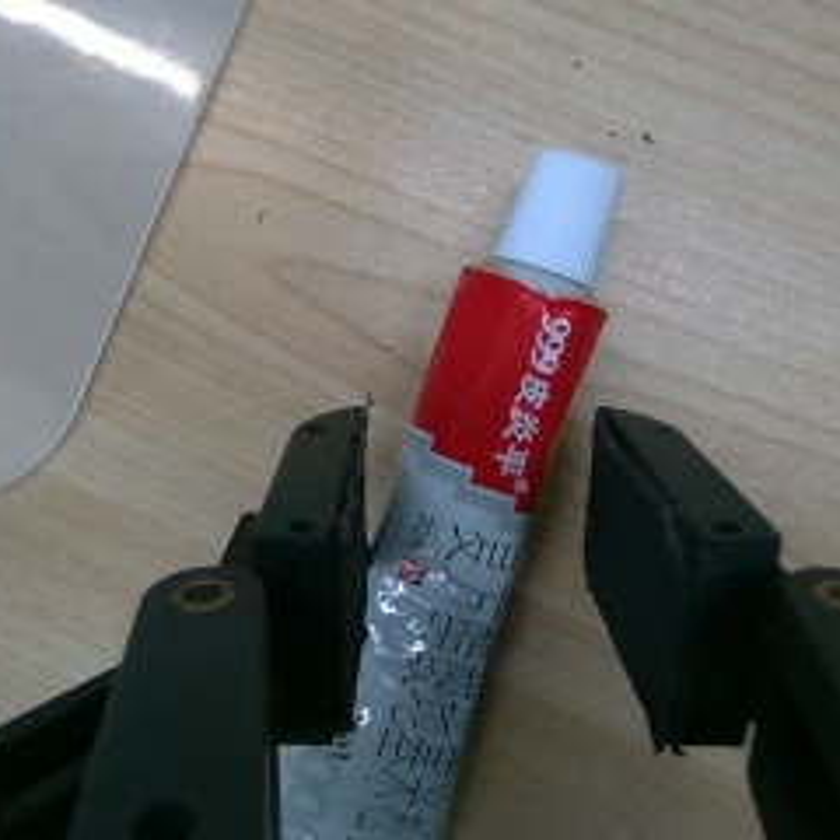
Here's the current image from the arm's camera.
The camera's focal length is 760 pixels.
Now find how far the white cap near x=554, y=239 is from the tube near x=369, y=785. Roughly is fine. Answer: 0.08 meters
